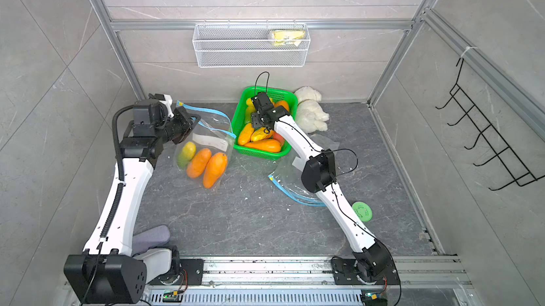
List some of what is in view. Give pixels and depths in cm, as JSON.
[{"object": "green round disc", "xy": [365, 214], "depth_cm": 82.2}, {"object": "yellow sponge in wire basket", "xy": [281, 37], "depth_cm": 86.9}, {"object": "orange mango at basket front", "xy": [274, 146], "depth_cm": 96.2}, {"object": "grey purple cloth", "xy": [159, 235], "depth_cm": 79.6}, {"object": "white plush toy", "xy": [312, 117], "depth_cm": 102.4}, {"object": "metal base rail", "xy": [241, 281], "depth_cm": 74.3}]
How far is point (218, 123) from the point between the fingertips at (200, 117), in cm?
8.2
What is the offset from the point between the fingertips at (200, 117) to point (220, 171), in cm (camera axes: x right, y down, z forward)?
4.9, 19.8, 13.6
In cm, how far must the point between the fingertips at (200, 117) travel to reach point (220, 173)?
25.3
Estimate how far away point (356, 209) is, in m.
0.834
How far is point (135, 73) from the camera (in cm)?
112.6
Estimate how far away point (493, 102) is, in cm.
67.4
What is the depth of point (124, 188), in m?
0.457
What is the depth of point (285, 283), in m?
0.742
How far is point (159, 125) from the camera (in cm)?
59.3
